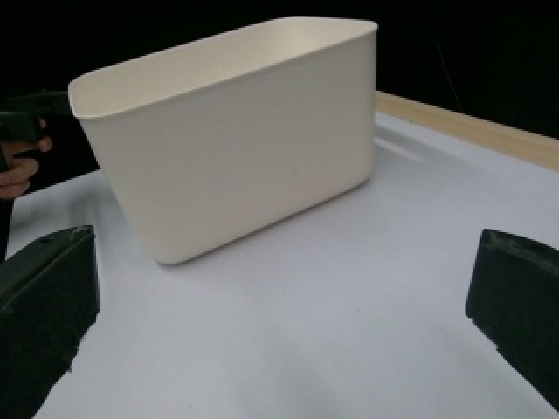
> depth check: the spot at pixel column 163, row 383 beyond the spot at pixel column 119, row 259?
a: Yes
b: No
b
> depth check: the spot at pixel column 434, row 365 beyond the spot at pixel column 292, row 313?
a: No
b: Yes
a
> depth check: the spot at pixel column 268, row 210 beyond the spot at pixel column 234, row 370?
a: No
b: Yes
b
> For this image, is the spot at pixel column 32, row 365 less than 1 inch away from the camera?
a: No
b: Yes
a
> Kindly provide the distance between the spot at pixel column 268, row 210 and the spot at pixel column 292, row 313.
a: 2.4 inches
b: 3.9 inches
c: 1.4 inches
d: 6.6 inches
b
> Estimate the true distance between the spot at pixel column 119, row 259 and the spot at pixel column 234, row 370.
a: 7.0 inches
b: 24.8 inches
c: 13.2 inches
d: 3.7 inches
a
